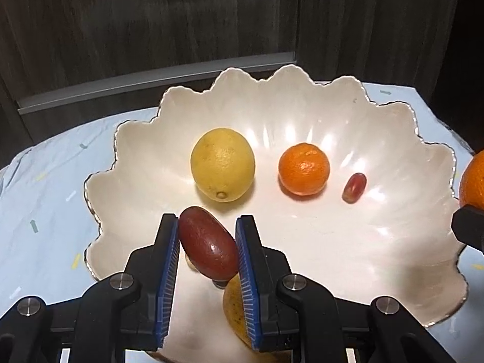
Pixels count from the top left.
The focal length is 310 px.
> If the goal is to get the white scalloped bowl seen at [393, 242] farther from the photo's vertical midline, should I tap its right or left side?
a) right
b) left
b
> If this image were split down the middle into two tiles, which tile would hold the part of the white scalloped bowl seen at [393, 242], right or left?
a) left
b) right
b
